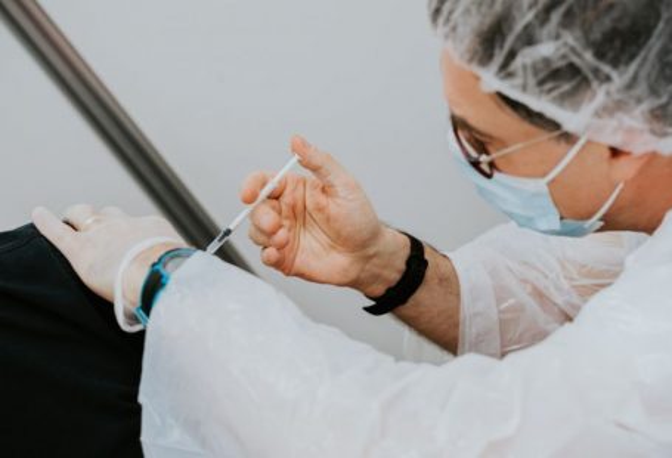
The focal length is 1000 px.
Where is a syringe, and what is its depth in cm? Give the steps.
Location: (251, 207)
Endpoints: (208, 253), (297, 157)
Span in pixels = √((297 - 208)² + (253 - 157)²) = 131 px
Actual span ≈ 11.8 cm
Depth = focal length · actual span / span in pixels = 1000 · 11.8 / 131 = 90.1 cm
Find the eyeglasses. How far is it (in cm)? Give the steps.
Location: (486, 157)
Endpoints: (463, 154), (563, 132)
Span in pixels = √((563 - 463)² + (154 - 132)²) = 102 px
Actual span ≈ 9.0 cm
Depth = focal length · actual span / span in pixels = 1000 · 9.0 / 102 = 88.2 cm
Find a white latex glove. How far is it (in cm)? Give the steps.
Location: (105, 244)
Endpoints: (33, 220), (185, 245)
Span in pixels = √((185 - 33)² + (245 - 220)²) = 154 px
Actual span ≈ 13.3 cm
Depth = focal length · actual span / span in pixels = 1000 · 13.3 / 154 = 86.4 cm
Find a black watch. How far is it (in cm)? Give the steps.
Location: (160, 279)
Endpoints: (138, 318), (179, 248)
Span in pixels = √((179 - 138)² + (318 - 248)²) = 81 px
Actual span ≈ 6.5 cm
Depth = focal length · actual span / span in pixels = 1000 · 6.5 / 81 = 80.2 cm
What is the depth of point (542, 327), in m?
1.086
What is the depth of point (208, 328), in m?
0.779
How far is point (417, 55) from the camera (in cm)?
107.7
